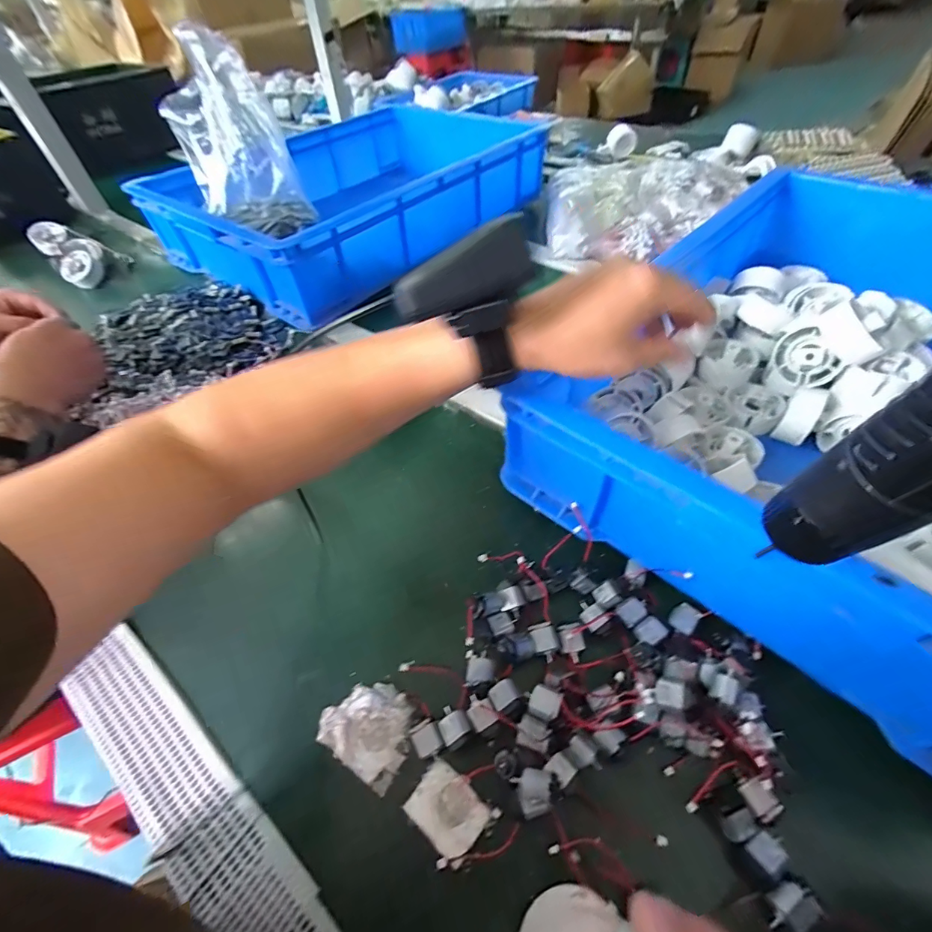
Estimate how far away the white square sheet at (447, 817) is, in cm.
27.6
